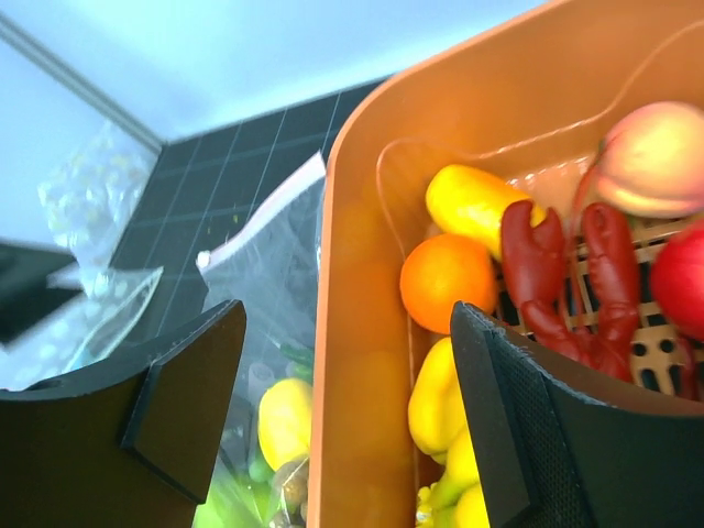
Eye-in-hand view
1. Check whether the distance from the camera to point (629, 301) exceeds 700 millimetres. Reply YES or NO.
NO.
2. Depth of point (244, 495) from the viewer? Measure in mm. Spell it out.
Three hundred thirty-two millimetres.
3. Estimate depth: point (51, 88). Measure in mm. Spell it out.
Seven hundred forty-six millimetres.
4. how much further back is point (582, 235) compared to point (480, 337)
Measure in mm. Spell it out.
Two hundred five millimetres.
